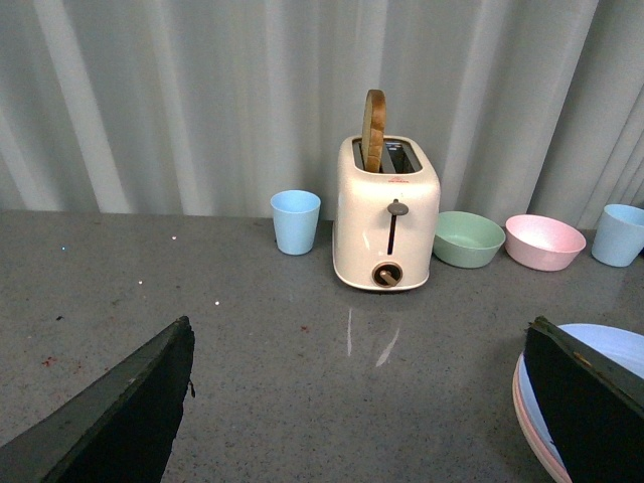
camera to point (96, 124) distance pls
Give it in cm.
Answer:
65.0
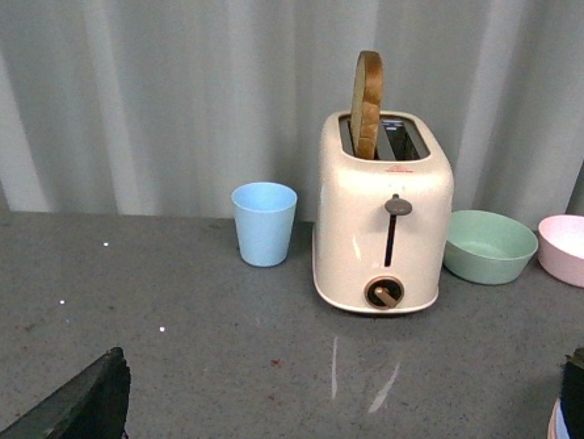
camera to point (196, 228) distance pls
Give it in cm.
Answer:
73.0
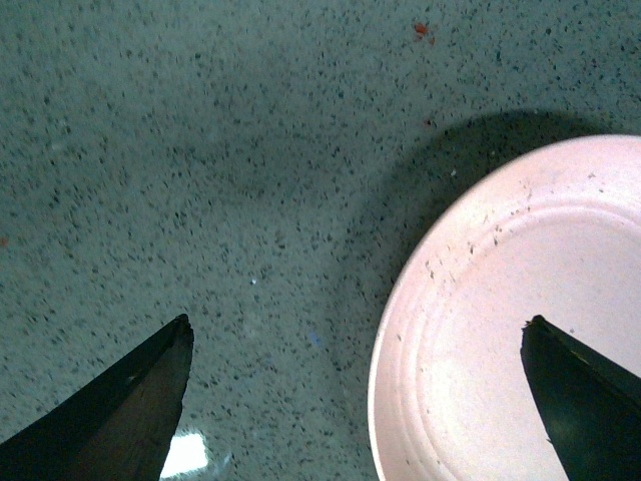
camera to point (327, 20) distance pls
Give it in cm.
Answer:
18.3
